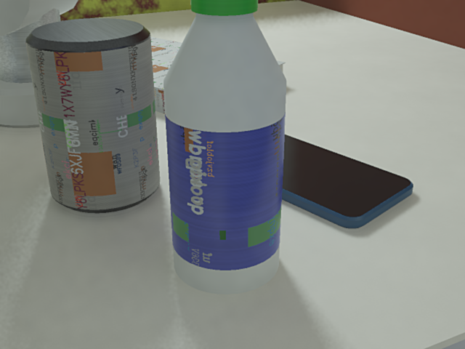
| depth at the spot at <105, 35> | 0.326 m |
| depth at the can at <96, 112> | 0.328 m |
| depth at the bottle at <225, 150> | 0.253 m |
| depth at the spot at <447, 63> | 0.676 m |
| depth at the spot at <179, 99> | 0.251 m |
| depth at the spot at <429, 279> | 0.300 m |
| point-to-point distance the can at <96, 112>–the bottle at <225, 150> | 0.110 m |
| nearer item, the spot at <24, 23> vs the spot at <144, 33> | The spot at <144, 33> |
